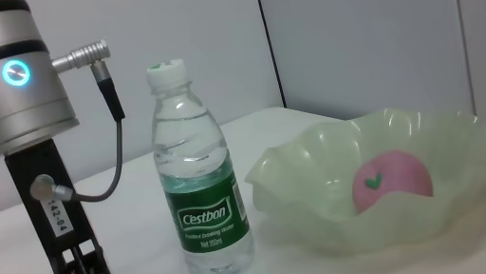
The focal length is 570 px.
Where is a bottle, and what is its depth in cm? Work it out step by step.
Position in the image: (202, 182)
Edges: (161, 180), (230, 159)
Size in the image = √((230 - 161)² + (180 - 159)²) = 72 px
Physical size ≈ 5.8 cm
Depth = focal length · physical size / size in the image = 570 · 5.8 / 72 = 45.9 cm
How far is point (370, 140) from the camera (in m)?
0.576
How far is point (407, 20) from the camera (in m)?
0.630
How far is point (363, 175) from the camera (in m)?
0.490
